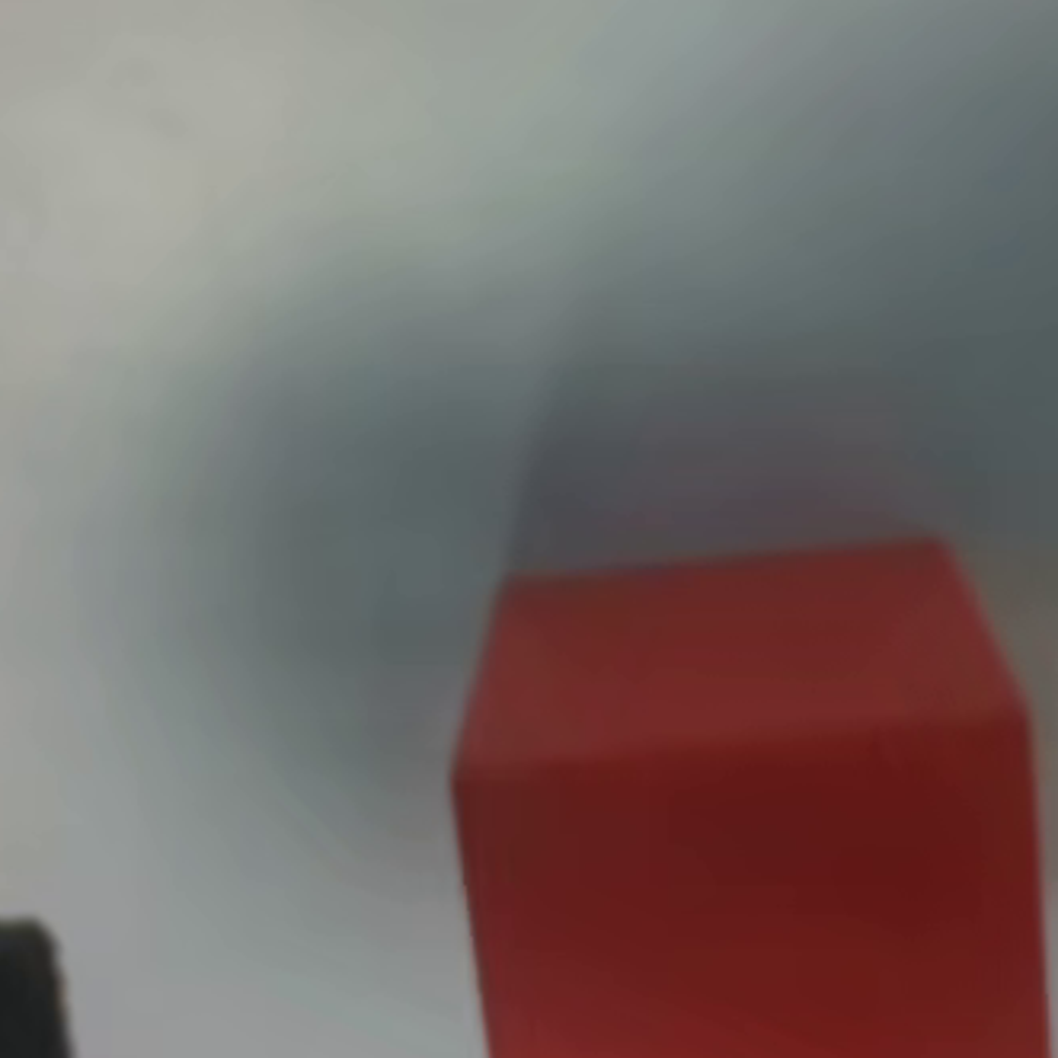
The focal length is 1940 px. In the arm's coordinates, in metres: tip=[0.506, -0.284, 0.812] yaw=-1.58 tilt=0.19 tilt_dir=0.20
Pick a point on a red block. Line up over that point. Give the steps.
Red block: pixel (749, 803)
Where the gripper would land: (719, 931)
Offset right in the picture ≈ 0.001 m
Offset up in the picture ≈ 0.009 m
Picture right, in the arm's axes = (cos(yaw), sin(yaw)) = (cos(-1.58), sin(-1.58)) = (-0.009, -1.000)
Picture up, in the arm's axes = (-sin(yaw), cos(yaw)) = (1.000, -0.009)
Move = offset right × picture right + offset up × picture up = 0.001 × (-0.009, -1.000) + 0.009 × (1.000, -0.009) = (0.009, -0.001) m
Goal = tip + move = (0.506, -0.284) + (0.009, -0.001) = (0.515, -0.285) m
Length of the move = √(0.009² + (-0.001)²) = 0.009 m
Lined up to begin with (within 0.02 m)? 0.009 < 0.02, so yes
